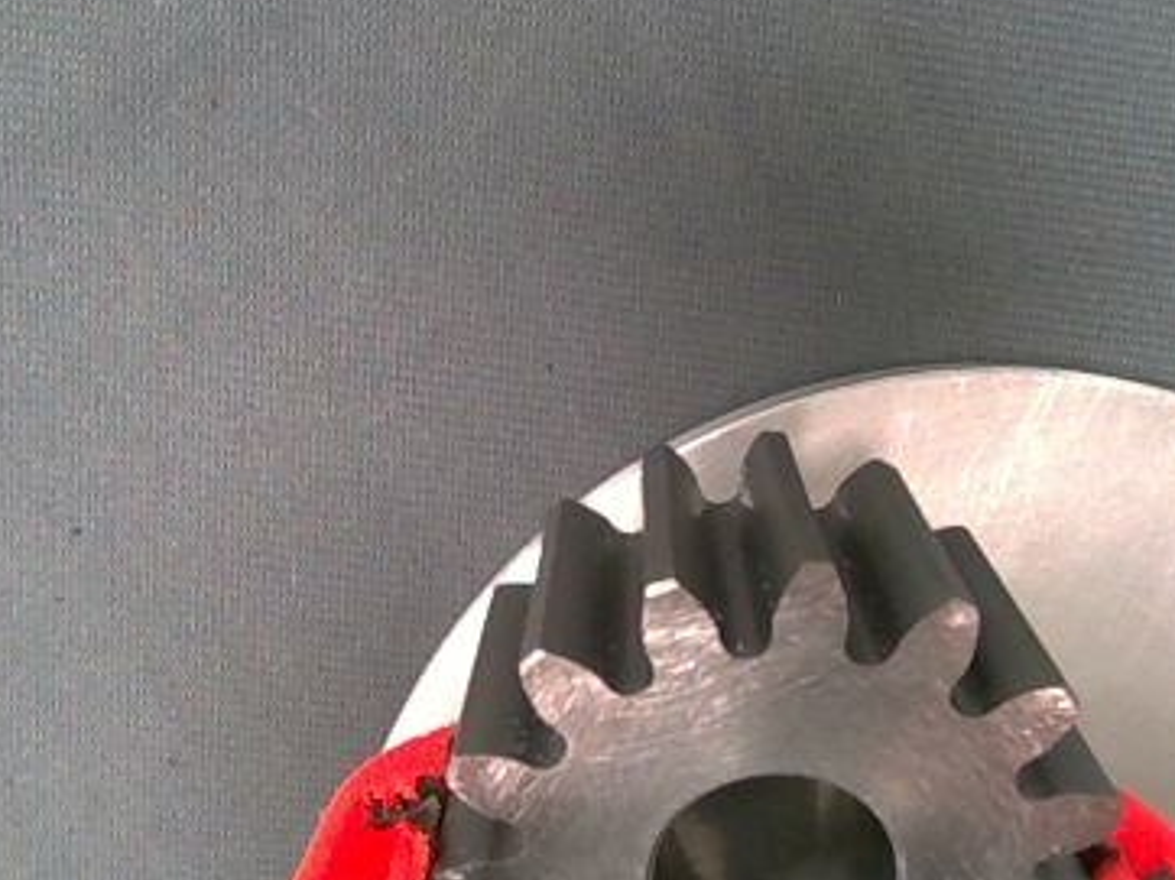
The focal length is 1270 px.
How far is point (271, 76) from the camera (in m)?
0.125
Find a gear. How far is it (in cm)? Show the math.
Pixel: (767, 751)
Edges: (462, 716), (1079, 870)
Span in the image = sqrt((1079 - 462)^2 + (870 - 716)^2) = 636 px
Real span: about 4.0 cm
Depth = focal length * real span / span in the image = 1270 * 4.0 / 636 = 8.0 cm
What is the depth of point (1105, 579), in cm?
12.8
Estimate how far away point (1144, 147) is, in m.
0.131
